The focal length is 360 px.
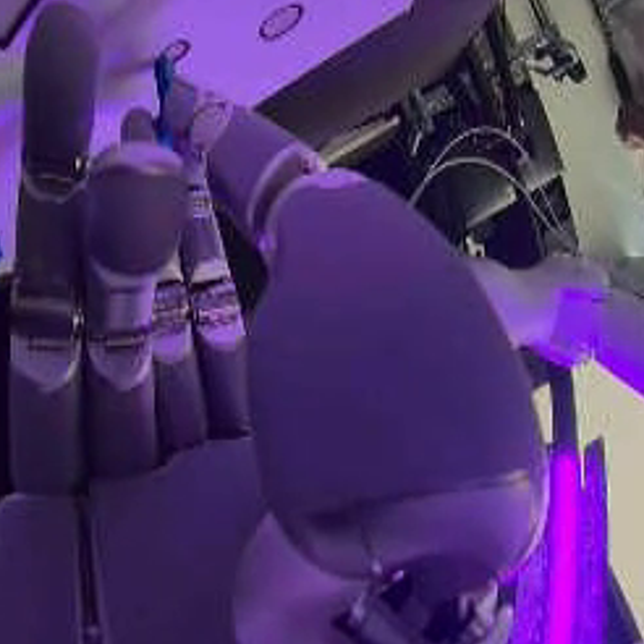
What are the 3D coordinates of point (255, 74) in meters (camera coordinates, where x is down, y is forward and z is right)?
(-0.113, 0.175, -0.036)

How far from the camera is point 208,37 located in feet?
0.376

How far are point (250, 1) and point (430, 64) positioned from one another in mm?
399

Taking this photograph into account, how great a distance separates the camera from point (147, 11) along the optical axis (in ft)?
0.266

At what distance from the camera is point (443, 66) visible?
48.9 centimetres

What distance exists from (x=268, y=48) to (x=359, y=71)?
17.2 cm

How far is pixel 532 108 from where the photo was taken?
4.355 ft

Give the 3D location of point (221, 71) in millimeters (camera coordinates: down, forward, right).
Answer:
(-99, 148, -49)

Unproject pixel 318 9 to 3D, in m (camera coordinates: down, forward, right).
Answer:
(-0.123, 0.143, 0.002)

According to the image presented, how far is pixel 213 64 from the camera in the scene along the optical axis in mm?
137

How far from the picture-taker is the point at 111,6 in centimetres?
7.0

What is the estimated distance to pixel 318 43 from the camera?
0.181m

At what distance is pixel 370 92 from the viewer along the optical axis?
398 millimetres

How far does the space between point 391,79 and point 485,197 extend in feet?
4.010

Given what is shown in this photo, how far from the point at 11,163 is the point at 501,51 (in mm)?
683

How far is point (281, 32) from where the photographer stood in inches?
5.59
